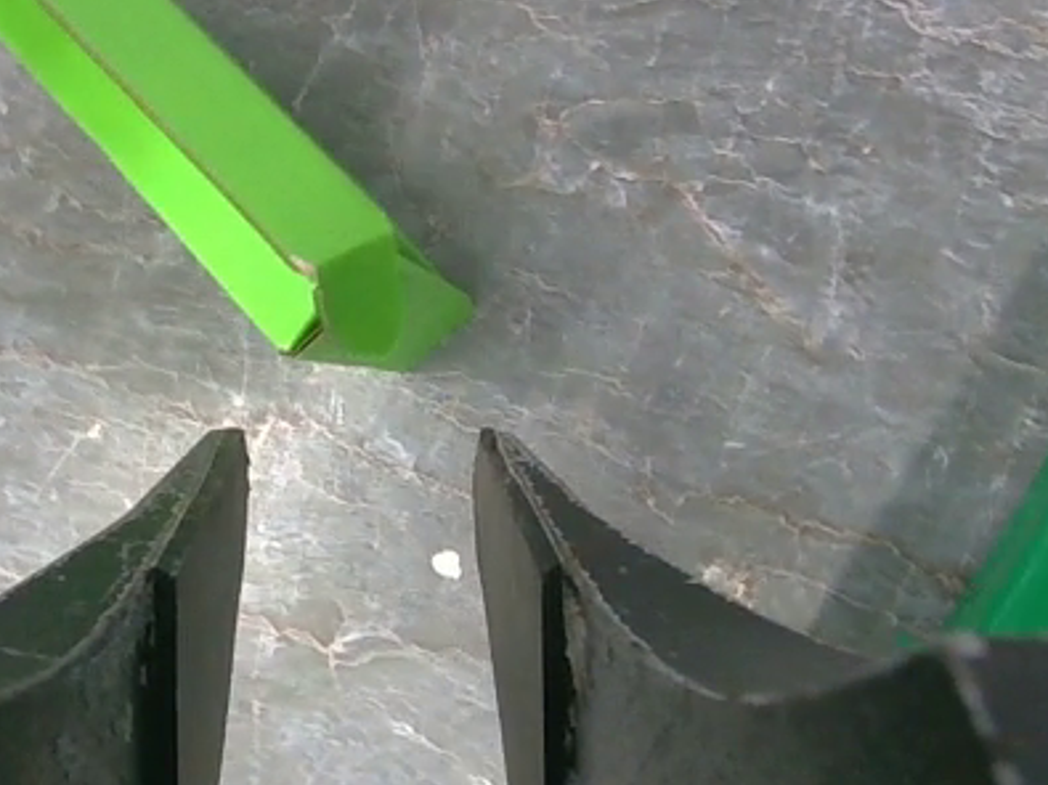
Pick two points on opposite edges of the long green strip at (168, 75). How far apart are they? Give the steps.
Actual size ≈ 2.8 cm
Edges: (98, 143), (207, 38)
Size in pixels = √((207 - 98)² + (143 - 38)²) = 151 px
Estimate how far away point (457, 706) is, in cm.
24.3
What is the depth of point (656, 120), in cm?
24.6
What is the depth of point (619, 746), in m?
0.066
